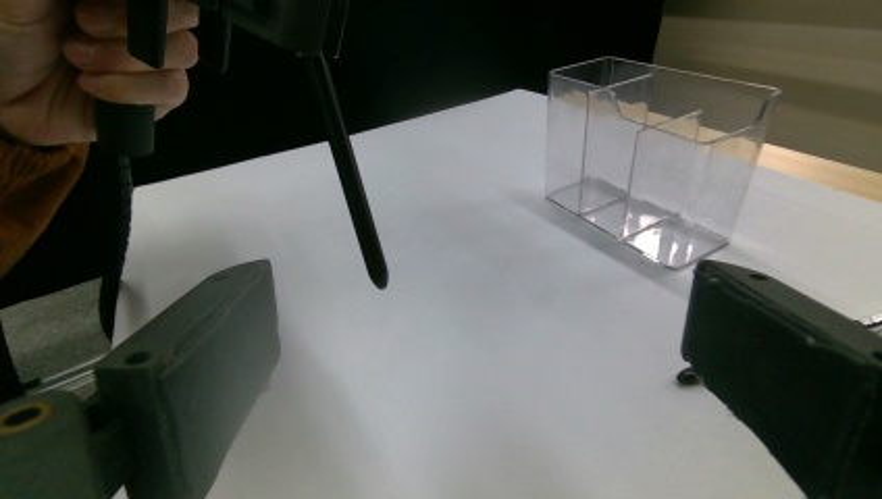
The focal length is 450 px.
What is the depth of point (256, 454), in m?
0.20
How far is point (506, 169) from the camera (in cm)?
42.4
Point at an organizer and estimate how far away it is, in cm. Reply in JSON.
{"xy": [656, 129], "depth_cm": 25.3}
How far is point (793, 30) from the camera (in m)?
1.18
